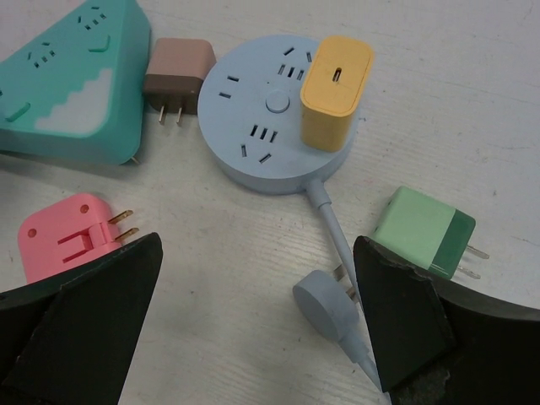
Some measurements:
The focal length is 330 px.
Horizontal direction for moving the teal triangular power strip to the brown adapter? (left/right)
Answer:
right
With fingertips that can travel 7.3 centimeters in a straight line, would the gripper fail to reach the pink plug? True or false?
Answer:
true
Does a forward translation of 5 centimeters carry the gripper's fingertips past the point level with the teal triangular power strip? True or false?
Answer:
false
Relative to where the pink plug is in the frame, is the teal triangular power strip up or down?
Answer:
up
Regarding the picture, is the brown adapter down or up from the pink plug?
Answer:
up
